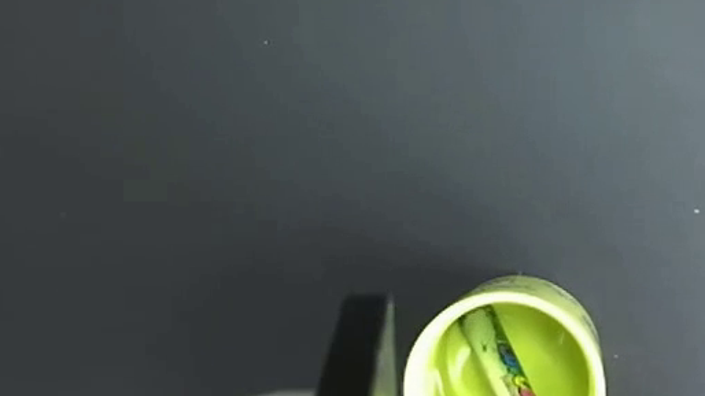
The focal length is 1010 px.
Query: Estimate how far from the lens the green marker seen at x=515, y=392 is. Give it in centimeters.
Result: About 44.2cm.
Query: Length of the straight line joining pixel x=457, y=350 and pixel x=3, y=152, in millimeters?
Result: About 274mm.
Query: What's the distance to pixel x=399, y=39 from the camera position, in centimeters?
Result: About 53.0cm.
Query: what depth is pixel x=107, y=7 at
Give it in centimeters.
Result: About 56.8cm.
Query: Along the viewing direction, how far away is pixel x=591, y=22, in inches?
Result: About 19.9in.
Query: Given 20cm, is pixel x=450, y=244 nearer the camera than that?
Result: No.
